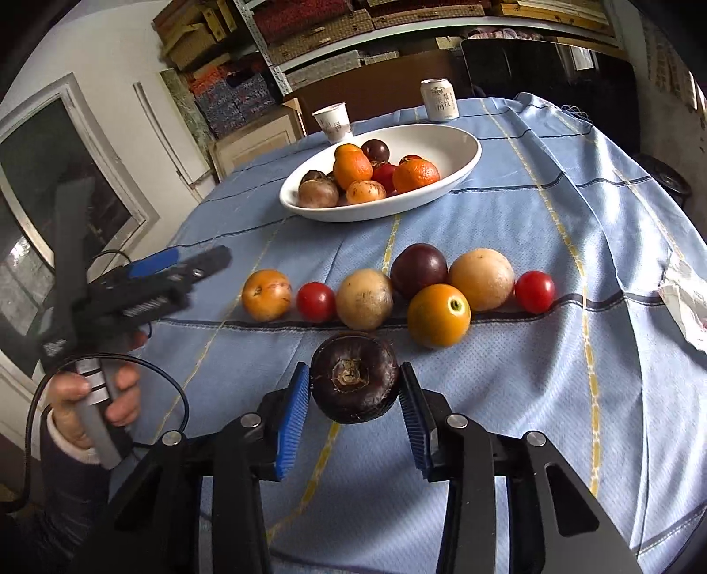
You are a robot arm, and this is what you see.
The camera is separated from the counter at column 530, row 397 by 0.115 m.
The camera is separated from the red tomato at column 315, row 302 by 0.192 m.
The camera is separated from the can at column 439, row 100 by 0.396 m.
The camera is separated from the tan fruit at column 364, row 300 by 0.171 m.
The camera is separated from the white bowl at column 459, row 152 by 0.290 m.
The camera is separated from the paper cup at column 332, row 122 by 0.478 m.
The depth at the dark purple fruit at column 354, row 377 is 0.115 m.
